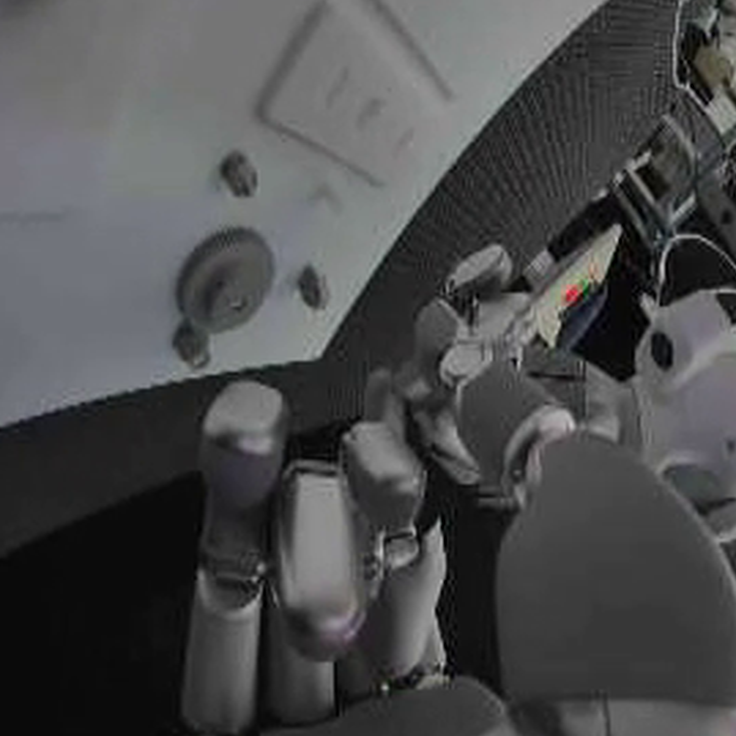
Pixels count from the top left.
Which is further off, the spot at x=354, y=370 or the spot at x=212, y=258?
the spot at x=354, y=370

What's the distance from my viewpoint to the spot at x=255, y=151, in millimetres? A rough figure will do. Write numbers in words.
one hundred eighty millimetres

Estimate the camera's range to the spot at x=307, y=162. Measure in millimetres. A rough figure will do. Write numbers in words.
two hundred five millimetres

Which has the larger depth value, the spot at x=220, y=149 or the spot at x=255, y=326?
the spot at x=255, y=326

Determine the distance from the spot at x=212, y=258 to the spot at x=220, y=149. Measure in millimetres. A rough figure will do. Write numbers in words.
forty-eight millimetres

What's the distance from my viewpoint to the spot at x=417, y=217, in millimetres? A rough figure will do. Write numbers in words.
three hundred seventeen millimetres

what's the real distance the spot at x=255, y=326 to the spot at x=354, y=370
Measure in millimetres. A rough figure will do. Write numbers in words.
two hundred seventeen millimetres

